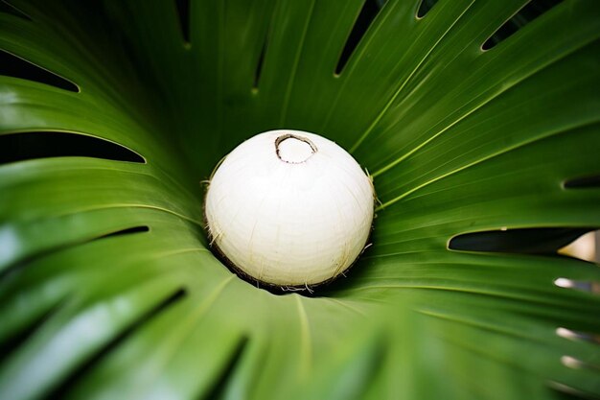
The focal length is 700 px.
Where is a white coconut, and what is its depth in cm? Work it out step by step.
Position in the image: (289, 208)
Edges: (207, 197), (372, 220)
Size in the image = √((372 - 207)² + (220 - 197)²) = 167 px
Real size ≈ 11.5 cm
Distance = focal length × real size / size in the image = 700 × 11.5 / 167 = 48.2 cm
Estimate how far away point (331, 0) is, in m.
0.559
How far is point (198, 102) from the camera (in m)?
0.584
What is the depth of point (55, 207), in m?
0.373
